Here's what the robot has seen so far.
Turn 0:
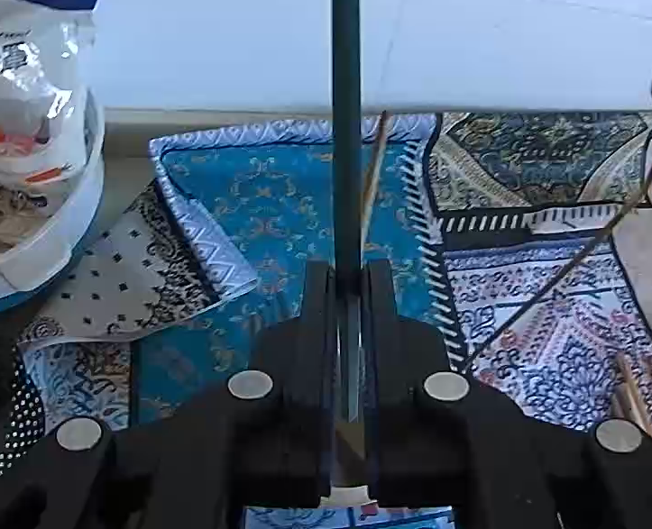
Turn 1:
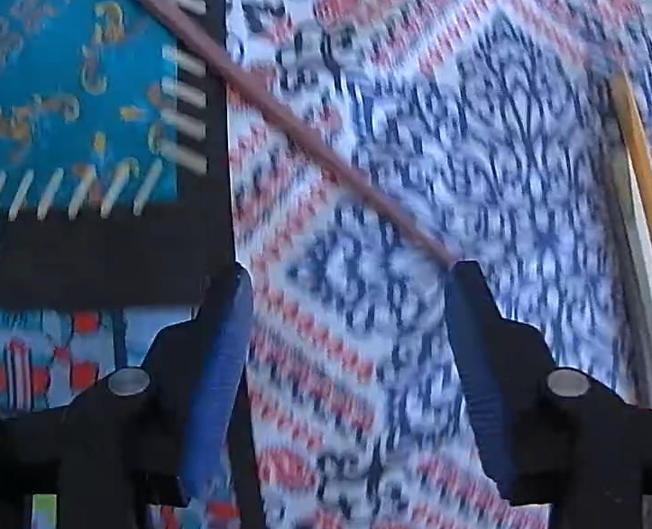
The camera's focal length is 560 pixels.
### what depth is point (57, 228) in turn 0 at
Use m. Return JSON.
{"answer_m": 0.290}

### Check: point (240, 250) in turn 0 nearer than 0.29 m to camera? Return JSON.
{"answer": false}

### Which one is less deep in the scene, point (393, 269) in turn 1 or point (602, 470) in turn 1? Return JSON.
{"answer": "point (602, 470) in turn 1"}

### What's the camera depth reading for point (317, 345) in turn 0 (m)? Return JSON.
{"answer_m": 0.095}

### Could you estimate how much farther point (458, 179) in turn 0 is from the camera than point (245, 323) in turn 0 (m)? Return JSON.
{"answer_m": 0.093}

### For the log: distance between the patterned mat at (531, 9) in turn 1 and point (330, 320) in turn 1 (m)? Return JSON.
{"answer_m": 0.120}

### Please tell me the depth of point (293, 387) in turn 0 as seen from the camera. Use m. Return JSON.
{"answer_m": 0.087}

